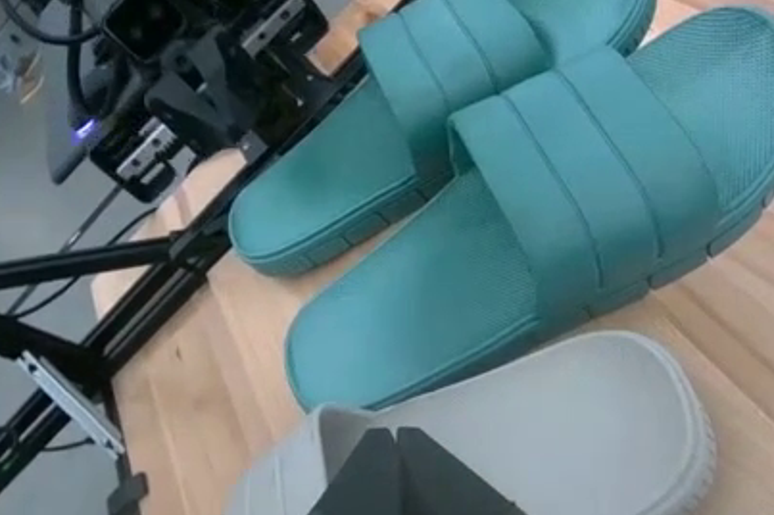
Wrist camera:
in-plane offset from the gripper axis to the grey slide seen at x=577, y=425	Right: 8 cm / down: 5 cm.
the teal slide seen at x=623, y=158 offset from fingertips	Right: 10 cm / up: 4 cm / forward: 15 cm.
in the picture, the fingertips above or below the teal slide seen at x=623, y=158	Below.
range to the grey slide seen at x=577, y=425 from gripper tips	14 cm.
